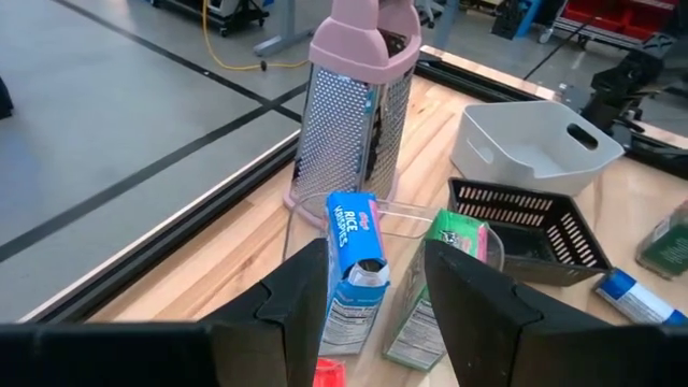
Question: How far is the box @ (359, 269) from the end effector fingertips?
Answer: My estimate: 0.103 m.

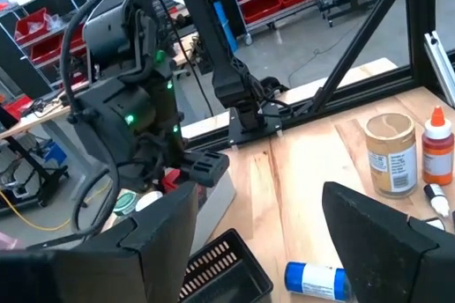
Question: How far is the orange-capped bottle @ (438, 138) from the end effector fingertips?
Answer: My estimate: 0.345 m.

